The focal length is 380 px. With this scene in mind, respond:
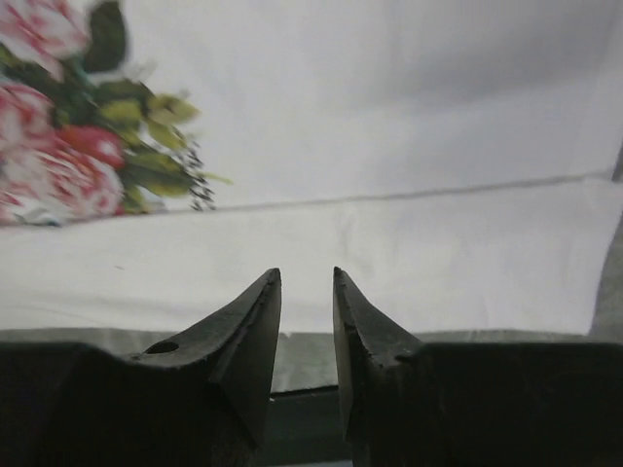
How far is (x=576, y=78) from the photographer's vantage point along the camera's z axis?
0.653 ft

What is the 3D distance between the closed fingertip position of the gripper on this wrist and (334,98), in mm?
115

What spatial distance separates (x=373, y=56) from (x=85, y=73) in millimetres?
166

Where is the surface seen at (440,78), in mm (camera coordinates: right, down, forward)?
(65, -83, 205)

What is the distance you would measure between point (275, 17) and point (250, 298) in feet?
0.509

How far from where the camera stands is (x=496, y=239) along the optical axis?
0.835 feet

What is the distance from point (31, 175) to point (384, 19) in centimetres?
24.9

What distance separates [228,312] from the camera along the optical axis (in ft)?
0.328

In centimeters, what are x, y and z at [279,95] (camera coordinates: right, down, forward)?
(-2.2, -7.7, 21.7)

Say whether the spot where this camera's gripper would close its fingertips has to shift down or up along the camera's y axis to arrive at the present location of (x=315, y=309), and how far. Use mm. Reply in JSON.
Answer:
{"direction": "down", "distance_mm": 43}

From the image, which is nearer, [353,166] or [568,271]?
[353,166]

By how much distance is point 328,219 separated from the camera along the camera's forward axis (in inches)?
10.12

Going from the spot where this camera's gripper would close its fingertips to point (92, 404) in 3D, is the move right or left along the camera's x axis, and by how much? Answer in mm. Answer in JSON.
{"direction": "left", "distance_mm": 16}

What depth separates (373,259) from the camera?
27.1 centimetres

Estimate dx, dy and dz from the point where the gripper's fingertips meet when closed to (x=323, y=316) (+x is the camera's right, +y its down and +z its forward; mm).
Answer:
(9, 49, 156)

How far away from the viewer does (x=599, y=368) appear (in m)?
0.033

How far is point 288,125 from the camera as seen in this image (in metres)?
0.226

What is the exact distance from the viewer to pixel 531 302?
28.0 centimetres

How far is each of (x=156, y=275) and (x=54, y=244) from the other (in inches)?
3.15

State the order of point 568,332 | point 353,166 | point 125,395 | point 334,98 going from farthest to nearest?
point 568,332 > point 353,166 > point 334,98 > point 125,395

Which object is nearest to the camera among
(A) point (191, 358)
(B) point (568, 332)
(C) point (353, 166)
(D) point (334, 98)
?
(A) point (191, 358)

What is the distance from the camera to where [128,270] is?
0.978 feet

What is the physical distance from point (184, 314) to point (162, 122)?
16.2cm

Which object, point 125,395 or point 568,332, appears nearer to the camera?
point 125,395

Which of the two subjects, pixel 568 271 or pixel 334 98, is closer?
pixel 334 98

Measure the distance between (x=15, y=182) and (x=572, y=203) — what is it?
14.59 inches

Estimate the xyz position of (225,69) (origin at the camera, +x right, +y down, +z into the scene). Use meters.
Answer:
(-0.052, -0.090, 0.212)
